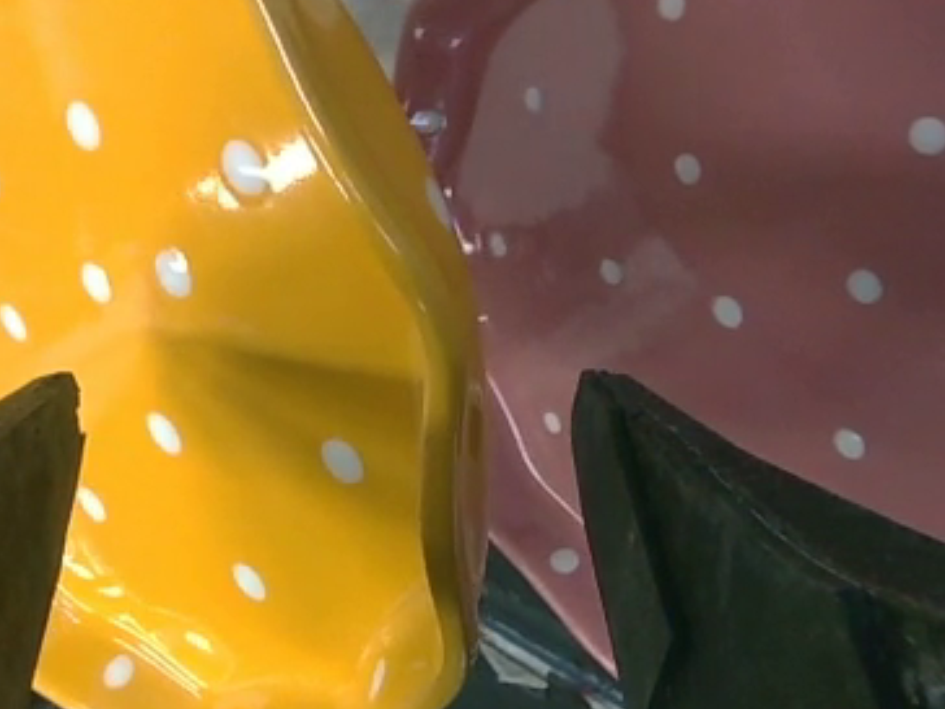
With x growing to the right, is centre_x minus the pink dotted plate at (816, 149)'s x greater than zero?
A: yes
B: no
B
If you push the pink dotted plate at (816, 149) toward the centre of the photo, on which side of it are you, right or left?
A: right
B: left
A
